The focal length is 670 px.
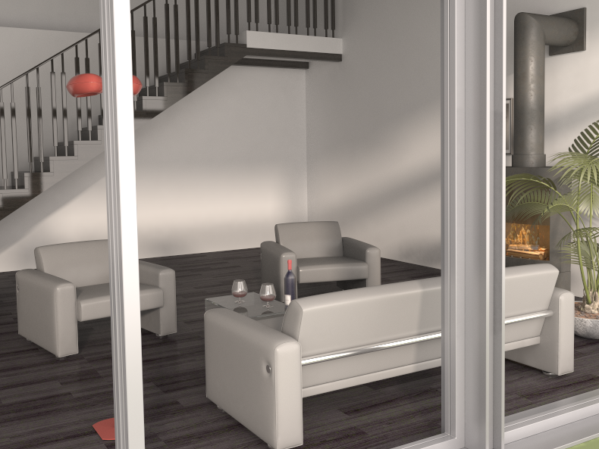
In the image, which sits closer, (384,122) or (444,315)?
(444,315)

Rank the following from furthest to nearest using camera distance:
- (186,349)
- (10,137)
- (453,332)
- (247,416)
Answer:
(10,137), (186,349), (247,416), (453,332)

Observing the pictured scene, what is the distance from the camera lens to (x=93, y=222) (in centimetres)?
879

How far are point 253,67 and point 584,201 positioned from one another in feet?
17.3

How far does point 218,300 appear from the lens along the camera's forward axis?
15.9 ft

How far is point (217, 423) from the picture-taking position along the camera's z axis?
353 centimetres

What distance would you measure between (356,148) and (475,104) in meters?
6.33

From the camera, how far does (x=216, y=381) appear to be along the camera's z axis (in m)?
3.64

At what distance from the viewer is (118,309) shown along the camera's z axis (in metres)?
2.25

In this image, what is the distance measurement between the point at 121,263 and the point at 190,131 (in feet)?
24.2

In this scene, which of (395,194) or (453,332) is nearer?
(453,332)

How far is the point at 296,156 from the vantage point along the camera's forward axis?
10.3 metres

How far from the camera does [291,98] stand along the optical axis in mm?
10172

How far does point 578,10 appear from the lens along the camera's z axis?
6137mm

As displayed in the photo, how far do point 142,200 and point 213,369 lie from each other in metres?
5.80

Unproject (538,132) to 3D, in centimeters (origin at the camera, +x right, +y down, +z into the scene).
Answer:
(212, -82, 599)

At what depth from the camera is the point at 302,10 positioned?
10189 millimetres

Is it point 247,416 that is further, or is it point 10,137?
point 10,137

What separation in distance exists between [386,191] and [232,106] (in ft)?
8.61

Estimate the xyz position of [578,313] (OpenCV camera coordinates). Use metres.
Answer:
(2.05, 0.66, 5.02)

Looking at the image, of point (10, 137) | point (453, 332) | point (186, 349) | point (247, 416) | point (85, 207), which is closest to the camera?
point (453, 332)

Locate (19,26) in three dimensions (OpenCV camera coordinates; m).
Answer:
(-3.83, -2.72, 9.02)

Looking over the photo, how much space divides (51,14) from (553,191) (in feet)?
23.3
